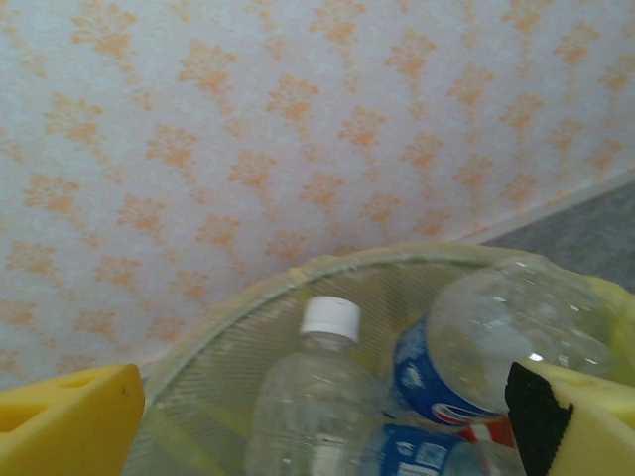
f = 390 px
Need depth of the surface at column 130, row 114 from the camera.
I'd say 15.8 inches.
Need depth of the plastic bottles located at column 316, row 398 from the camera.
I'd say 6.9 inches.
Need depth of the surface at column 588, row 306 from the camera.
I'd say 6.4 inches.
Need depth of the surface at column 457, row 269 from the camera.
I'd say 7.9 inches.
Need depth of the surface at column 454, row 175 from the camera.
I'd say 21.5 inches.
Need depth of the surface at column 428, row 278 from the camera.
I'd say 8.3 inches.
